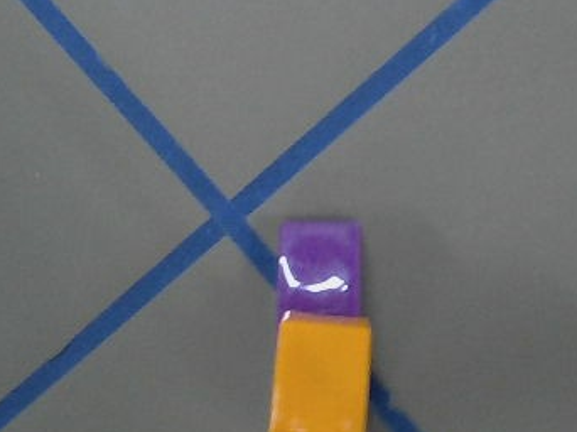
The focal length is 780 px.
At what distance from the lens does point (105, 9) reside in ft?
1.06

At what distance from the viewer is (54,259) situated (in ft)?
1.09

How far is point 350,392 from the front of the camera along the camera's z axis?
26.2cm

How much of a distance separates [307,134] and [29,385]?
6.47 inches

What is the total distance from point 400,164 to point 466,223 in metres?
0.04

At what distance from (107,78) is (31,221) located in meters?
0.07

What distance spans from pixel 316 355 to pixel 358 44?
0.418 feet

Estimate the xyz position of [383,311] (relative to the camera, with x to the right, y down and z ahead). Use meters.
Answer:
(0.039, 0.039, 0.323)

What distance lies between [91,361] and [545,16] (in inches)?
9.21

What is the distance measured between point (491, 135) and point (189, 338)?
149 millimetres

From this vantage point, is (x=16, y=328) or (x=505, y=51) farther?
(x=16, y=328)

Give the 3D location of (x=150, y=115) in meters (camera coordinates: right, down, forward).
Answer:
(-0.058, -0.042, 0.325)

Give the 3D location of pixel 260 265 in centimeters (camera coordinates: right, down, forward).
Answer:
(-1.2, 2.1, 32.6)

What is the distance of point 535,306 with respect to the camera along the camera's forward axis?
1.040 feet

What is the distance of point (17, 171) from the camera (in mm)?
332

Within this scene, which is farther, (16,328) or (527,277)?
(16,328)

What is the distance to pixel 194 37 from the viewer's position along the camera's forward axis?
12.64 inches

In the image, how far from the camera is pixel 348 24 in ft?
1.03

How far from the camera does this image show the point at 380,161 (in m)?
0.32

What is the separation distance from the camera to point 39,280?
33.5 cm
